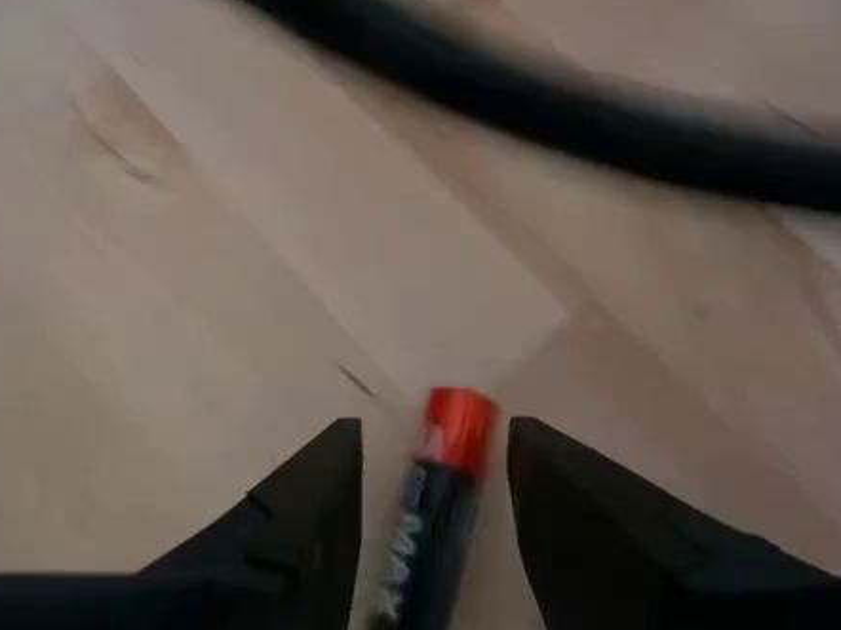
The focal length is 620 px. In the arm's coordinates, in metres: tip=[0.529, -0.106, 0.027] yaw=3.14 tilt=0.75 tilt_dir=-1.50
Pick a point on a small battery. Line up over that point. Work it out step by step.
Small battery: pixel (427, 554)
Where the gripper would land: (430, 450)
Gap right in the picture: about -0.001 m
Gap up in the picture: about -0.018 m
Picture right, in the arm's axes = (cos(yaw), sin(yaw)) = (cos(3.14), sin(3.14)) = (-1.000, 0.002)
Picture up, in the arm's axes = (-sin(yaw), cos(yaw)) = (-0.002, -1.000)
Move = gap right * picture right + gap up * picture up = -0.001 * (-1.000, 0.002) + (-0.018) * (-0.002, -1.000) = (0.001, 0.018) m
Target = tip + move = (0.529, -0.106) + (0.001, 0.018) = (0.530, -0.088) m
Distance to move = sqrt(0.001^2 + 0.018^2) = 0.018 m
Lined up already (within 0.02 m)? 0.018 < 0.02, so yes
